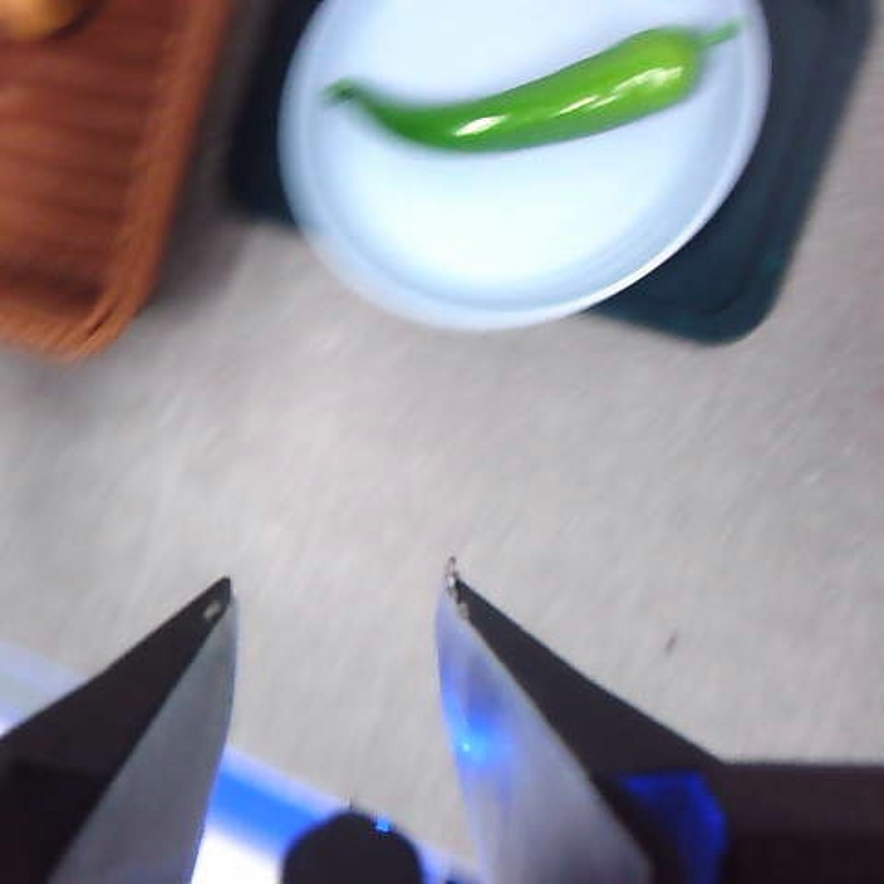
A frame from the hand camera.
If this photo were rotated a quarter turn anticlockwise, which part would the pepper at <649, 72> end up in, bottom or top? top
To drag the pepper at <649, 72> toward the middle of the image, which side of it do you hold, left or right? left
